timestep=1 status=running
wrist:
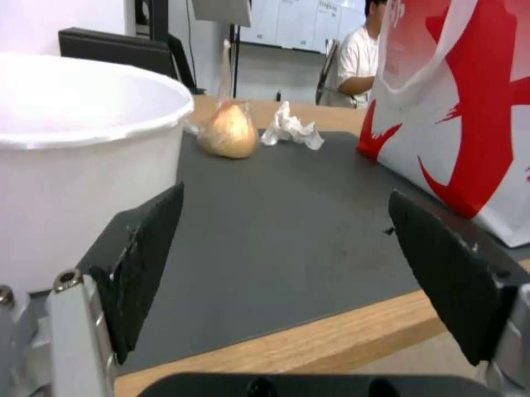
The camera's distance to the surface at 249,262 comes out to 24.3 centimetres.
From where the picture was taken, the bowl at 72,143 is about 14.2 centimetres away.
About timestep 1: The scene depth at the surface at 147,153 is 19.0 centimetres.
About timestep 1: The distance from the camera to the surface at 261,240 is 27.2 centimetres.
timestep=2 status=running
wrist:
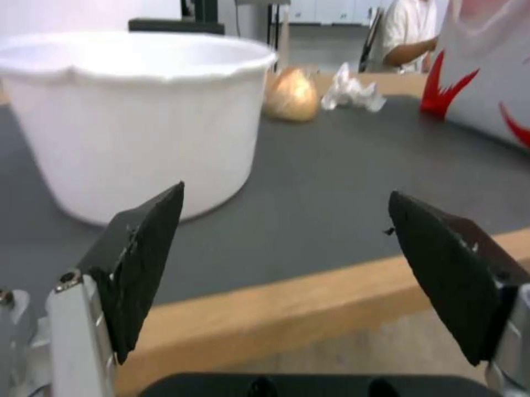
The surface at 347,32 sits 293.9 centimetres from the camera.
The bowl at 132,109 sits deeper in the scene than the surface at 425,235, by 5.9 centimetres.
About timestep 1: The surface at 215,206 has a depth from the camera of 30.7 centimetres.
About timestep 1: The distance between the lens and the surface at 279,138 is 52.0 centimetres.
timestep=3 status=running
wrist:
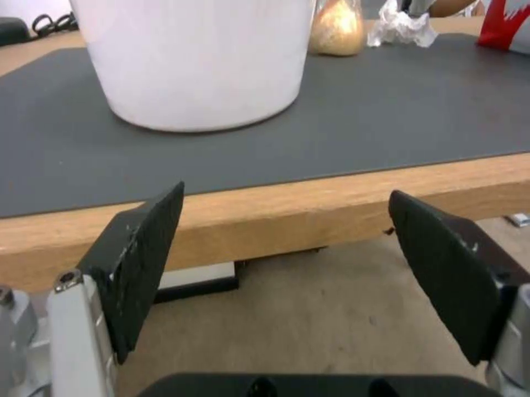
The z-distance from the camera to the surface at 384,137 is 20.9 centimetres.
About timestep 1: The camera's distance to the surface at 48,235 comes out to 16.6 centimetres.
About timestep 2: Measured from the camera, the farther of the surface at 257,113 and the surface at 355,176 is the surface at 355,176.
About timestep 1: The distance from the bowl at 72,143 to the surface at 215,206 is 17.4 centimetres.
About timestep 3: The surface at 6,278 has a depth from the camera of 13.9 centimetres.
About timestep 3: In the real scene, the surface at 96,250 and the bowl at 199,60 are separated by 12.5 centimetres, point to point.
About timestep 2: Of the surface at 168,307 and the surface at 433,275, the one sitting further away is the surface at 168,307.
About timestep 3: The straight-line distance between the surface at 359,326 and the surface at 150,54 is 101.3 centimetres.
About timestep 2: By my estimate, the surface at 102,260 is 7.8 centimetres from the camera.
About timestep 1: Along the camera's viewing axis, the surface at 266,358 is 17.6 centimetres out.
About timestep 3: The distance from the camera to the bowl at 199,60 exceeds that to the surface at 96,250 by 9.5 centimetres.
